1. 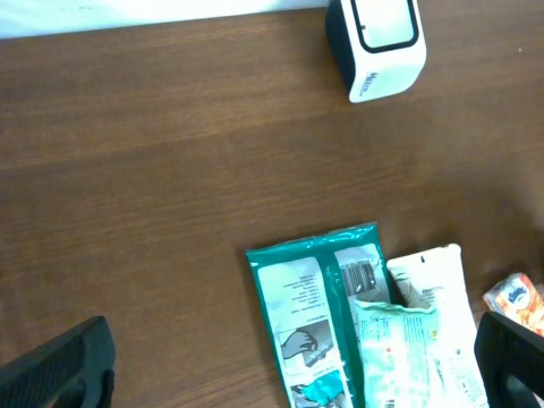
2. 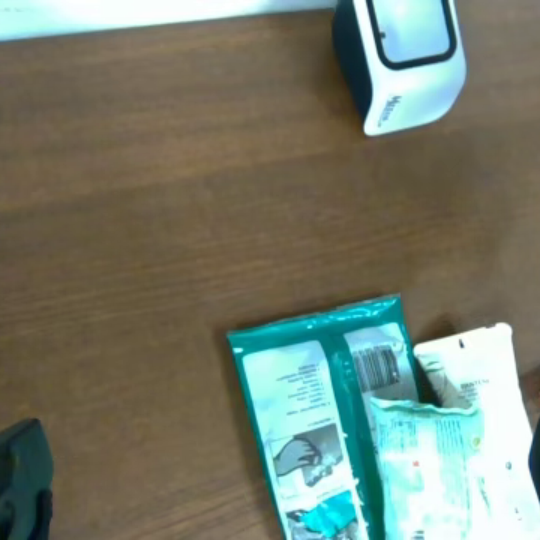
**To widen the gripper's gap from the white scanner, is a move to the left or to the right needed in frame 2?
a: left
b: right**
a

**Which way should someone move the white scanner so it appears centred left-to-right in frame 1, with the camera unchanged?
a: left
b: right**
a

